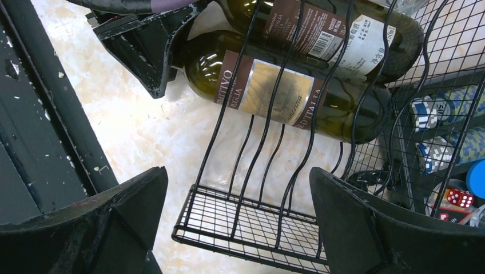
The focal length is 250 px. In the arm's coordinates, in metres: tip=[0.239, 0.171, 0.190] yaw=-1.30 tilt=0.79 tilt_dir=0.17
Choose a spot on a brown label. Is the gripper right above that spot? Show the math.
Brown label: at (322, 31)
Where the gripper would land: (225, 142)
Error right in the image ≈ 0.092 m
Error up in the image ≈ 0.118 m
Image right, in the arm's axes = (cos(yaw), sin(yaw)) = (cos(-1.30), sin(-1.30)) = (0.267, -0.964)
Image up, in the arm's axes = (-sin(yaw), cos(yaw)) = (0.964, 0.267)
Move = error right × image right + error up × image up = 0.092 × (0.267, -0.964) + 0.118 × (0.964, 0.267) = (0.138, -0.057) m
Target = tip + move = (0.239, 0.171) + (0.138, -0.057) = (0.377, 0.114) m
Length of the move = √(0.138² + (-0.057)²) = 0.149 m
Lined up (within 0.02 m)? 0.149 ≥ 0.02, so no
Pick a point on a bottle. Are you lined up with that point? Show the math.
Bottle: at (206, 56)
Where the gripper would land: (225, 142)
Error right in the image ≈ -0.021 m
Error up in the image ≈ 0.090 m
Image right, in the arm's axes = (cos(yaw), sin(yaw)) = (cos(-1.30), sin(-1.30)) = (0.267, -0.964)
Image up, in the arm's axes = (-sin(yaw), cos(yaw)) = (0.964, 0.267)
Move = error right × image right + error up × image up = -0.021 × (0.267, -0.964) + 0.090 × (0.964, 0.267) = (0.081, 0.044) m
Target = tip + move = (0.239, 0.171) + (0.081, 0.044) = (0.320, 0.215) m
Length of the move = √(0.081² + 0.044²) = 0.092 m
Lined up (within 0.02 m)? 0.092 ≥ 0.02, so no
